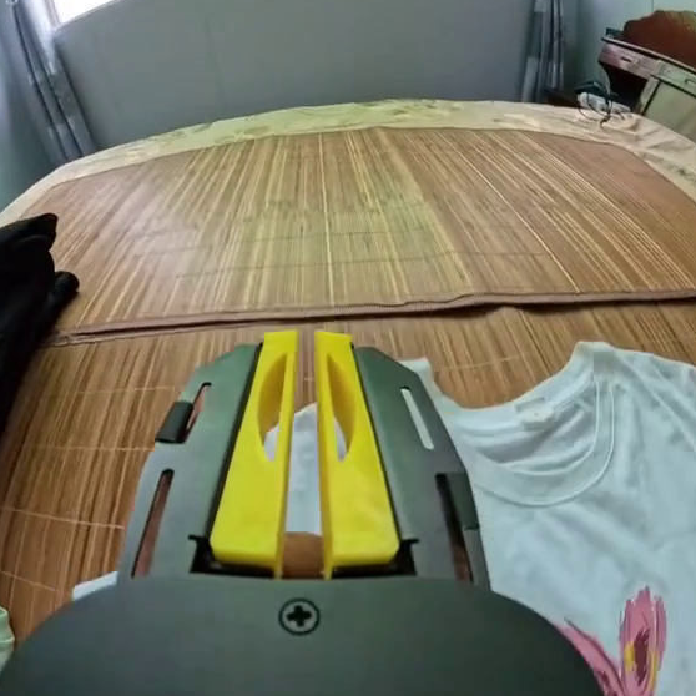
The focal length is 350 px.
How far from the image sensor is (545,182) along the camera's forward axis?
0.578 metres

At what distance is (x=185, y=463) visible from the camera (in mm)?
72

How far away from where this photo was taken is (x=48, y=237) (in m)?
0.364

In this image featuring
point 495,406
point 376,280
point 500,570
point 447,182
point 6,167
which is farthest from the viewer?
point 6,167

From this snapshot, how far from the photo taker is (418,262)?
422 mm

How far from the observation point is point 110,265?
0.461 meters

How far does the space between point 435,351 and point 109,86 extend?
7.385 feet

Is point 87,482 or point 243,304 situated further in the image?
point 243,304

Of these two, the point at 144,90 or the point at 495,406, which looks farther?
the point at 144,90

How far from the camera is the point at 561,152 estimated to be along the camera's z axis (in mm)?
704

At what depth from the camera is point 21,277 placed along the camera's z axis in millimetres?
329

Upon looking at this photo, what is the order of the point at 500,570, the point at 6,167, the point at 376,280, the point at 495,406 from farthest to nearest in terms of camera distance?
the point at 6,167 > the point at 376,280 > the point at 495,406 > the point at 500,570

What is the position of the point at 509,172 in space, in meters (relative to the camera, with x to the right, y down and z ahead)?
(0.324, -0.335, 0.605)

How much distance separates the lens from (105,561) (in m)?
0.203

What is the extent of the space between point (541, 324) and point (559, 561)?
0.777 feet

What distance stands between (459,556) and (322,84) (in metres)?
2.077

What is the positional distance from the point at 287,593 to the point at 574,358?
356mm

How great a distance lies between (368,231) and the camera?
473 mm

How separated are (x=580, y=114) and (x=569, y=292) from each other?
1238mm

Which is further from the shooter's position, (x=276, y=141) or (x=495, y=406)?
(x=276, y=141)

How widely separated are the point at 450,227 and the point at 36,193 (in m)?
1.283

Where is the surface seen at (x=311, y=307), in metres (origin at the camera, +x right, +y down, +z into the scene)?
(-0.039, -0.044, 0.379)

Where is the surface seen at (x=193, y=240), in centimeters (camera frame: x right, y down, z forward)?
(-23.2, -16.6, 48.7)
